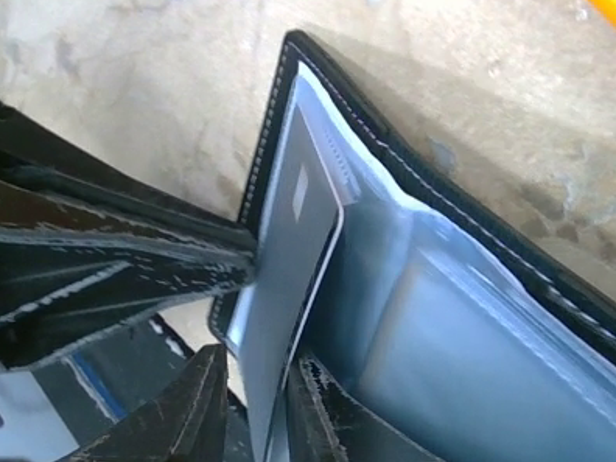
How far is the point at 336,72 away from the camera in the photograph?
0.152 m

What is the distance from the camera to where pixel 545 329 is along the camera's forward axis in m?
0.116

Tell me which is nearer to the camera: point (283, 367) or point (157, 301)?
point (283, 367)

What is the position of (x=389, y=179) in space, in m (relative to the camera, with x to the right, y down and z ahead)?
(0.017, -0.011, 0.135)

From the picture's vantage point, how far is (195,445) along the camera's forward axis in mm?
90

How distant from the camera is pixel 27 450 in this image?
36.5cm

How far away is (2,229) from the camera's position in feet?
0.432

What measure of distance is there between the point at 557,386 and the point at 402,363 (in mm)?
34

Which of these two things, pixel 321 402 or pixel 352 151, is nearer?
pixel 321 402

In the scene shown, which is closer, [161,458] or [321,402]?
[161,458]

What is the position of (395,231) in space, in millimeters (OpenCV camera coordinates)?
(19, 0, 134)

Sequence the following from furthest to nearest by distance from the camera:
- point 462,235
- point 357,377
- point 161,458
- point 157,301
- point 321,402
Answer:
point 157,301 > point 357,377 > point 462,235 > point 321,402 > point 161,458

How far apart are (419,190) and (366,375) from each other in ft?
0.150

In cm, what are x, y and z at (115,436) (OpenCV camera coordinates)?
(-2.8, 3.0, 8.5)

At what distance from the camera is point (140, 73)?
21.7 centimetres

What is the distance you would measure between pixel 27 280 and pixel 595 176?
137 millimetres

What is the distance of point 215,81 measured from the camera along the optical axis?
0.189 metres

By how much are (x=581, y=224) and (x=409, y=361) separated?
45mm

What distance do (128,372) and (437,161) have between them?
17.5cm

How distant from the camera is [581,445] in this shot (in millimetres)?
112

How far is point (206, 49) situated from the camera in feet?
0.623

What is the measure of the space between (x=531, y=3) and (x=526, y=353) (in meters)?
0.066

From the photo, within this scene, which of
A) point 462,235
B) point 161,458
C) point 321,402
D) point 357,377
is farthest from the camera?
point 357,377
